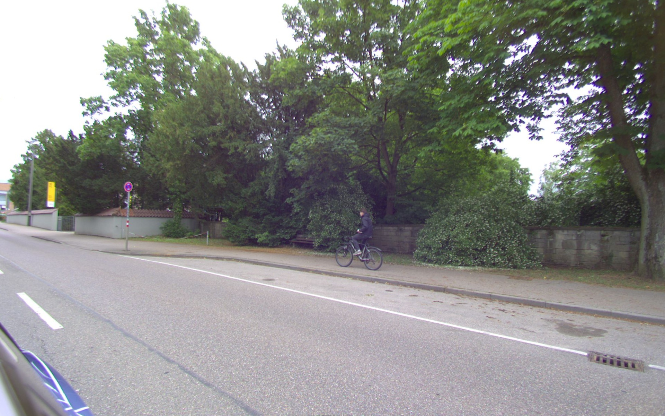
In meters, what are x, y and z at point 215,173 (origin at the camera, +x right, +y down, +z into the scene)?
(-5.66, -1.63, 17.47)

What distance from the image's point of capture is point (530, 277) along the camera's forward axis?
946cm

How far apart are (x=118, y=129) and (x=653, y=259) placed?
82.6 feet

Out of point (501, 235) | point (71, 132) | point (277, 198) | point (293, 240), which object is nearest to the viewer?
point (501, 235)

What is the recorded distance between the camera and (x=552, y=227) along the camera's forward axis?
12.0m

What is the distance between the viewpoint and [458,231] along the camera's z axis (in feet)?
35.9

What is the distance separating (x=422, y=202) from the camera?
19.1 m

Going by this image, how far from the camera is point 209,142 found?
53.4ft

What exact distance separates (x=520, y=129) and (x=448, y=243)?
4.08 metres

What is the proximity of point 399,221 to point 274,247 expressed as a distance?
6394 millimetres

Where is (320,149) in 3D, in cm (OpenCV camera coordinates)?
(-25, -206, 1280)

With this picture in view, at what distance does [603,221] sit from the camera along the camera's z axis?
11934 mm

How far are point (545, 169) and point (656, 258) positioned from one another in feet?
247

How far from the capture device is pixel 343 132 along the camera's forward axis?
11715mm

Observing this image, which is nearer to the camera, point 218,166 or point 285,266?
point 285,266

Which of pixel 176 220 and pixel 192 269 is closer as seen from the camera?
pixel 192 269

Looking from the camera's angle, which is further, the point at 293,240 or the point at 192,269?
the point at 293,240

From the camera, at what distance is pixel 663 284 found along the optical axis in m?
8.34

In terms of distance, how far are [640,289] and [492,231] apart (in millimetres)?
3747

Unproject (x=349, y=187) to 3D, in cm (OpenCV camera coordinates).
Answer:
(114, -99, 1796)

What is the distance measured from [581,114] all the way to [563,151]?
150 cm

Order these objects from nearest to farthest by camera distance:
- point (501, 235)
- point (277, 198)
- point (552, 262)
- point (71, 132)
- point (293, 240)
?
1. point (501, 235)
2. point (552, 262)
3. point (293, 240)
4. point (277, 198)
5. point (71, 132)

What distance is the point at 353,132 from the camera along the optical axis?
1171cm
